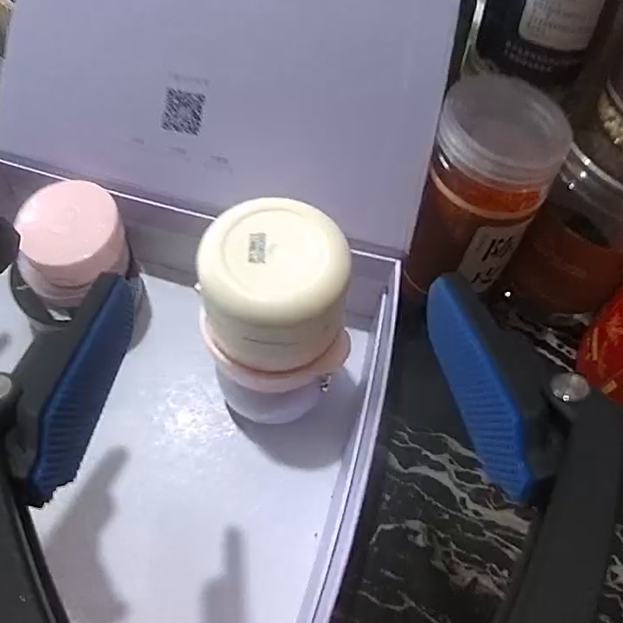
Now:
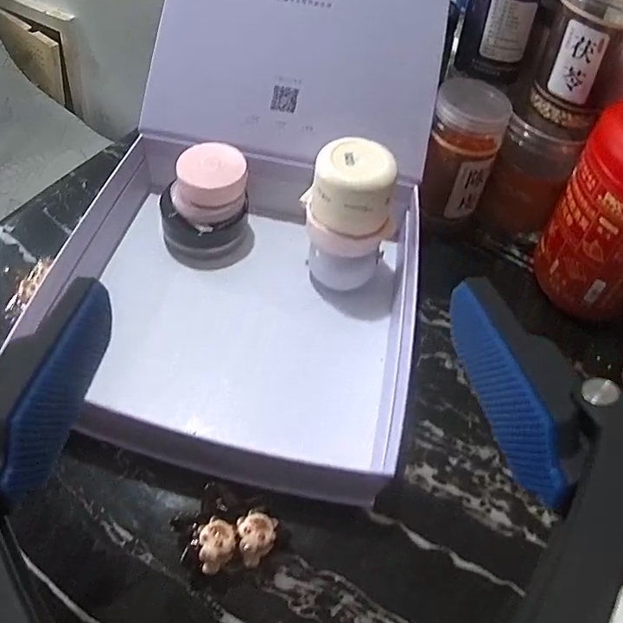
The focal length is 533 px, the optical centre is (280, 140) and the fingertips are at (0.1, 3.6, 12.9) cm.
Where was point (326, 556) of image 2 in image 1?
out of view
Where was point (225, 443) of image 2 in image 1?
out of view
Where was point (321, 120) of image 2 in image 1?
[241, 148]
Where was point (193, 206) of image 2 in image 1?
[43, 283]
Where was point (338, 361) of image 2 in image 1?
[248, 530]
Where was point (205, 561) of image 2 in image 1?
out of view
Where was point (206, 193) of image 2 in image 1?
[53, 271]
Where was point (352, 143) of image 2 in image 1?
[271, 213]
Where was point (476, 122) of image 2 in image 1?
[507, 166]
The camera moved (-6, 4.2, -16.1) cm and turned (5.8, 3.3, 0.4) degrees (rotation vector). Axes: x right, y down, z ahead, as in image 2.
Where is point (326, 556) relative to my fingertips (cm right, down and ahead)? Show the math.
Match in image 1: out of view, so can't triangulate
Estimated depth ≈ 22.3 cm
Right of the camera ≈ 2.5 cm
Down from the camera ≈ 22.6 cm
From the fingertips = (right, down, depth) − fingertips = (2.5, 22.6, 22.3) − (0.1, 3.6, 12.9) = (2.4, 19.0, 9.4) cm
Is that point where the fingertips would close? no
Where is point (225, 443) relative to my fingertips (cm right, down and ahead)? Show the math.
Match in image 1: out of view, so can't triangulate
Estimated depth ≈ 22.5 cm
Right of the camera ≈ -2.6 cm
Down from the camera ≈ 14.6 cm
From the fingertips = (right, down, depth) − fingertips = (-2.6, 14.6, 22.5) − (0.1, 3.6, 12.9) = (-2.7, 11.0, 9.6) cm
Is that point where the fingertips would close? no
